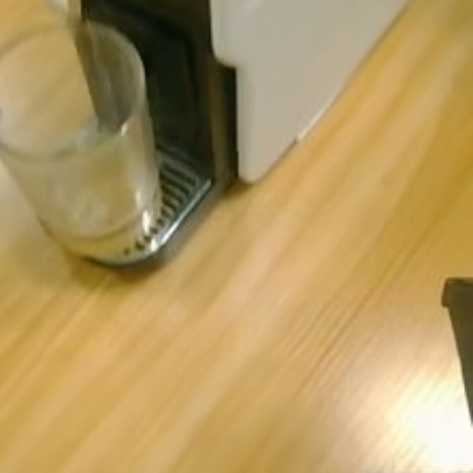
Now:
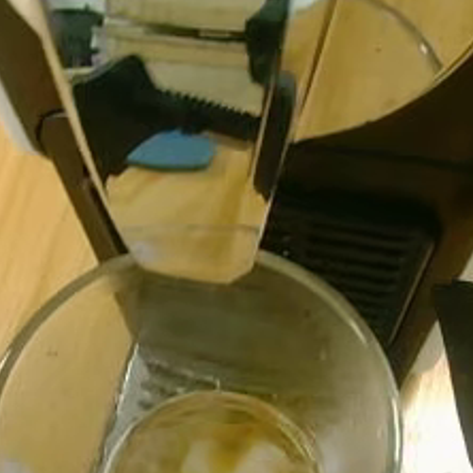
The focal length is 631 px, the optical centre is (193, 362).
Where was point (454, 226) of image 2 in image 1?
[195, 56]
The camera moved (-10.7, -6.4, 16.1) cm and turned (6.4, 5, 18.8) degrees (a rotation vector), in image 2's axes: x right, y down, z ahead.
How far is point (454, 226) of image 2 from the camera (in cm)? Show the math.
Same point in image 1: (195, 56)
Lens distortion: small
With the camera's turn undone = (195, 56) rotated by (-6.4, -5, -18.8) degrees = (58, 159)
Shift in x = 58 - 454 = -396 px
Pixels from centre = 58 - 193 = -135 px
Depth = (focal length × move right - pixels from centre × move ahead) / shift = (631 × (-10.7) - (-135) × 16.1) / (-396) = (-6751.7 - (-2173.5)) / (-396) = -4578.2 / (-396) = 11.6 cm
